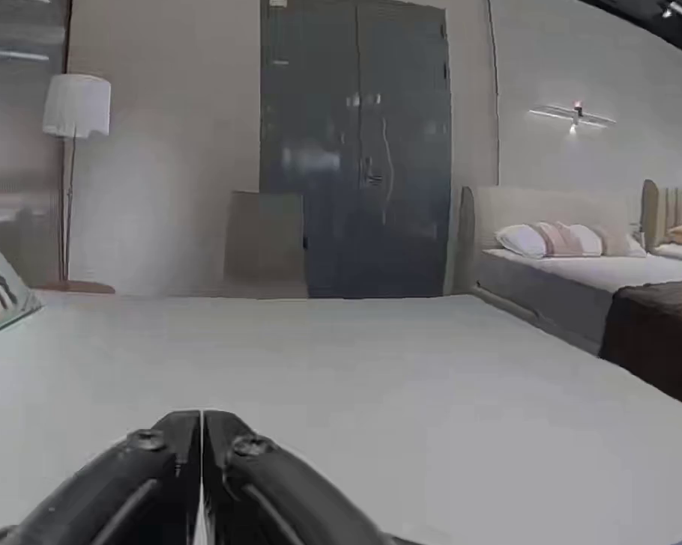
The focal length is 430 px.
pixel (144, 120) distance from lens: 2.48 m
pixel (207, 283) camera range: 2.80 m
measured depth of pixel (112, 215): 2.50 m
